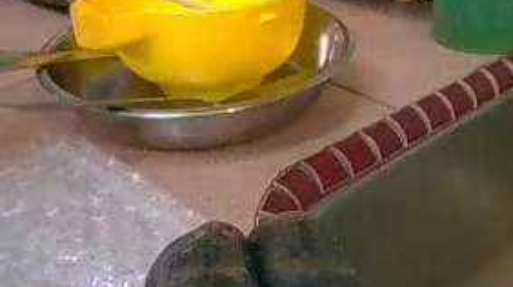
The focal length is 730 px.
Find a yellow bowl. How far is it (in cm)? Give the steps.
Location: (215, 53)
Endpoints: (74, 36), (303, 20)
Size in the image = sqrt((303 - 74)^2 + (36 - 20)^2) = 230 px
Physical size: about 11.1 cm
Depth = focal length * physical size / size in the image = 730 * 11.1 / 230 = 35.2 cm
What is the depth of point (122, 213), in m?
0.28
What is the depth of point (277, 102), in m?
0.34
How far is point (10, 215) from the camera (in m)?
0.29
